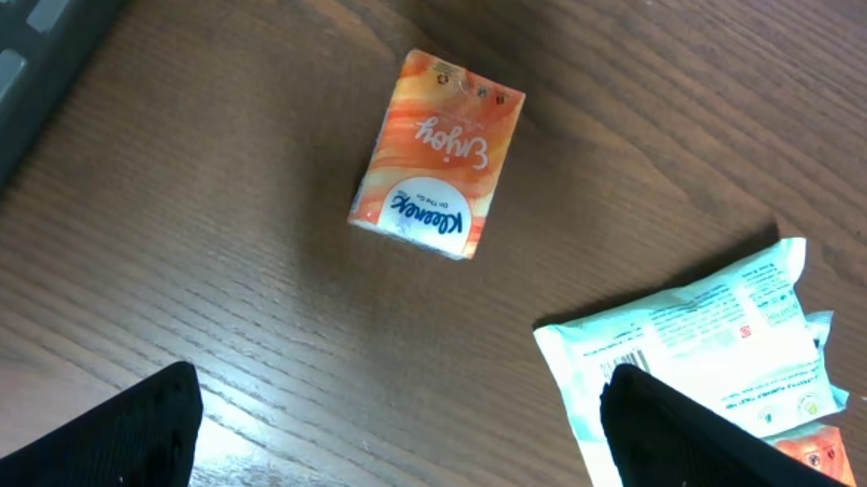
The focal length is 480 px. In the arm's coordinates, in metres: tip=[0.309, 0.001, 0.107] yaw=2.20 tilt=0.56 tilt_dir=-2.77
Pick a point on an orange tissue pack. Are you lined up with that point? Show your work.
Orange tissue pack: at (442, 146)
Going straight down, the gripper lands at: (352, 320)
Gap right in the picture ≈ 0.033 m
Gap up in the picture ≈ 0.072 m
Picture right, in the arm's axes = (cos(yaw), sin(yaw)) = (cos(2.20), sin(2.20)) = (-0.589, 0.808)
Picture up, in the arm's axes = (-sin(yaw), cos(yaw)) = (-0.808, -0.589)
Move = gap right * picture right + gap up * picture up = 0.033 * (-0.589, 0.808) + 0.072 * (-0.808, -0.589) = (-0.078, -0.016) m
New position = tip + move = (0.309, 0.001) + (-0.078, -0.016) = (0.231, -0.015) m
Distance to move = sqrt((-0.078)^2 + (-0.016)^2) = 0.080 m
Lined up (within 0.02 m)? 0.080 >= 0.02, so no
